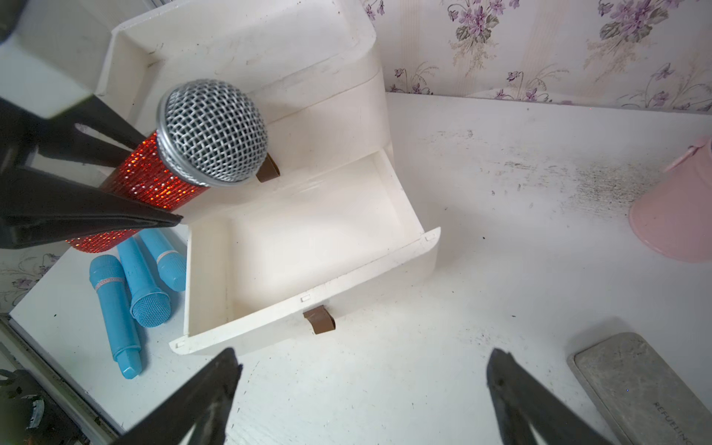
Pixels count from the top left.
> Could you work out the full three-part move from my fingertips to the grey flat tin at (631, 385)?
25.7 cm to the right, 14.7 cm down and 8.6 cm forward
